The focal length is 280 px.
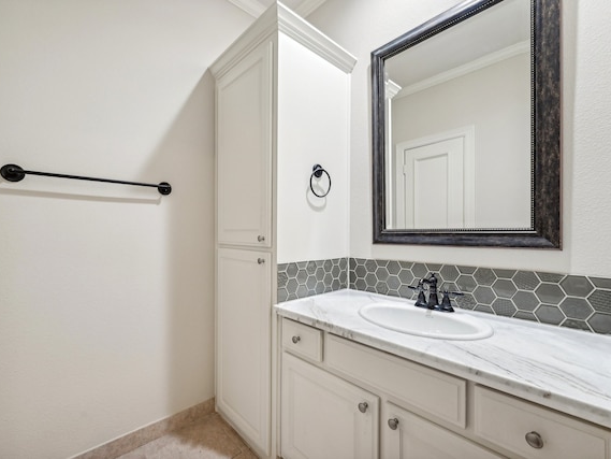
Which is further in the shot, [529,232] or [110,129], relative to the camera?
[110,129]

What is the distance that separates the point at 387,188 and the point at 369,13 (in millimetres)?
980

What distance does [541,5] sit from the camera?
104cm

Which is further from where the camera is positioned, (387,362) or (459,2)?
(459,2)

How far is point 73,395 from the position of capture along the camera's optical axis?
1.22 m

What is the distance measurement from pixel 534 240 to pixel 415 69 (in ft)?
3.07

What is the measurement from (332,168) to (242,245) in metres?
0.64

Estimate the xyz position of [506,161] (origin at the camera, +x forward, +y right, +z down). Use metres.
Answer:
(1.13, 0.79, -0.27)

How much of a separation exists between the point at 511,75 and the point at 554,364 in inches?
40.7

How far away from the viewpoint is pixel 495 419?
686 mm

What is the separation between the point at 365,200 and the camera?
1.57 meters

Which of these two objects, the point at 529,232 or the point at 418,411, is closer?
the point at 418,411

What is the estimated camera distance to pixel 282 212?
1.28 meters

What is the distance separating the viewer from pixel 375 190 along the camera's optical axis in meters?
1.51

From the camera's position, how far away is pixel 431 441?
79 cm

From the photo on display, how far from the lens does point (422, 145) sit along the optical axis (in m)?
1.38

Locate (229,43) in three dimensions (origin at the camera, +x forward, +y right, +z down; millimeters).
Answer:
(1761, -491, -1187)

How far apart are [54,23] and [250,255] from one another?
133 centimetres

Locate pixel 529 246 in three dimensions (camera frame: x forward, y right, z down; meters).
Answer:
(1.07, 0.82, 0.06)

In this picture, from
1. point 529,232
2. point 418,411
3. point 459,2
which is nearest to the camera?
point 418,411

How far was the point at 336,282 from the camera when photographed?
5.11 ft

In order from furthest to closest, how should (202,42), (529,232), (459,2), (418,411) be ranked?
(202,42) > (459,2) > (529,232) > (418,411)

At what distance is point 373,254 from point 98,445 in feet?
5.35
